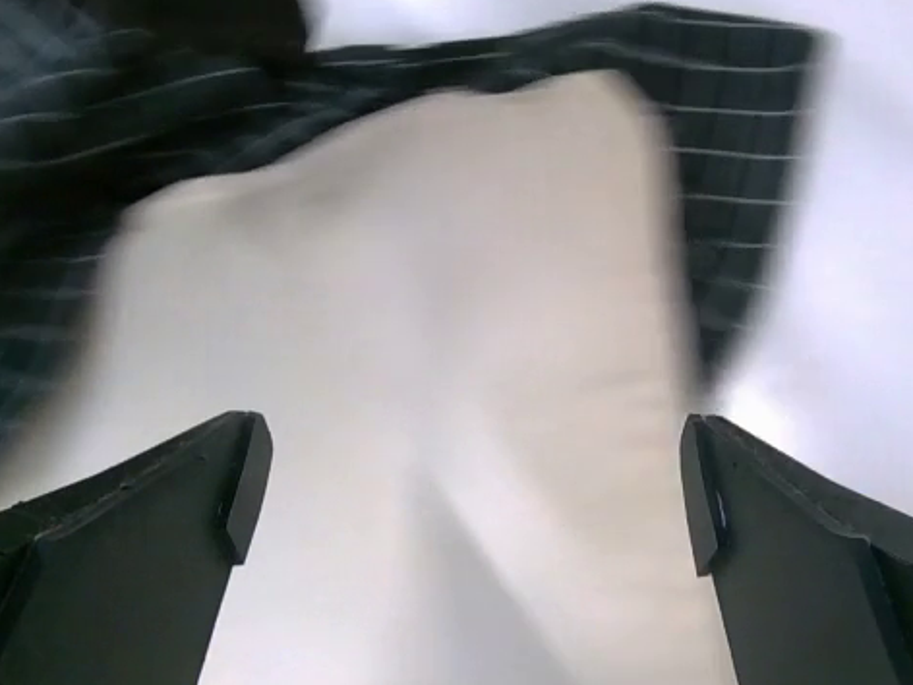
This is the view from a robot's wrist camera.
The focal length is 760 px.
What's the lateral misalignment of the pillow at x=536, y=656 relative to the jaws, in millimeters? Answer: right 18 millimeters
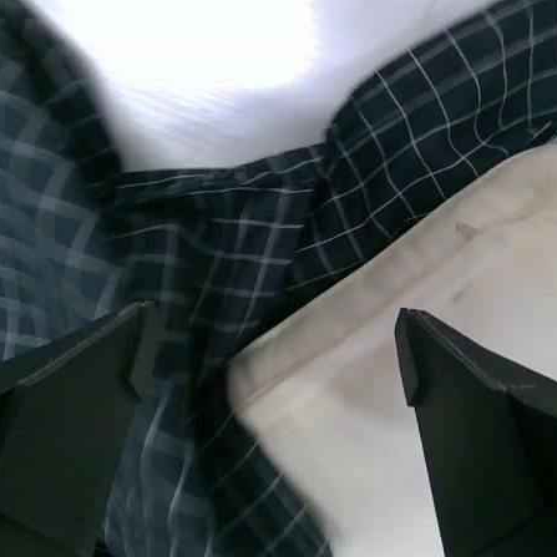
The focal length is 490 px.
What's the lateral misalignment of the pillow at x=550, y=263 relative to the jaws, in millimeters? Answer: right 101 millimeters
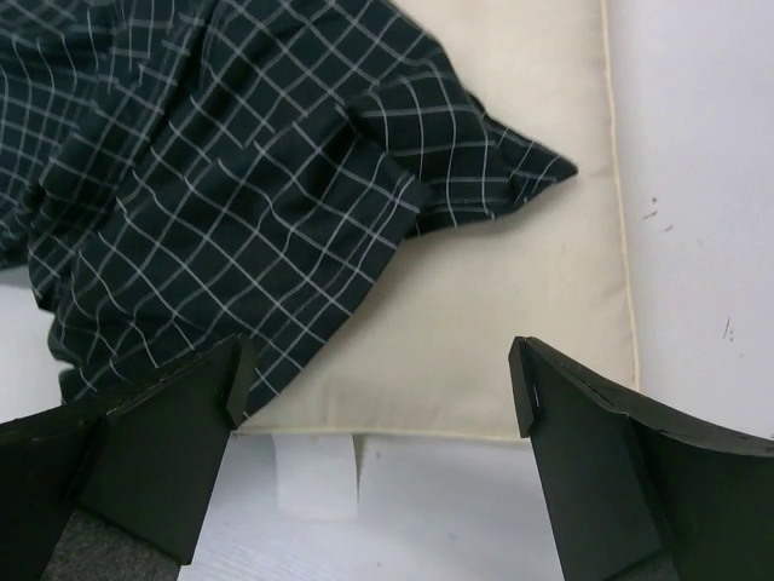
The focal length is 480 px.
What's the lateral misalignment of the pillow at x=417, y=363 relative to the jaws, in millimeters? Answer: right 16 millimeters
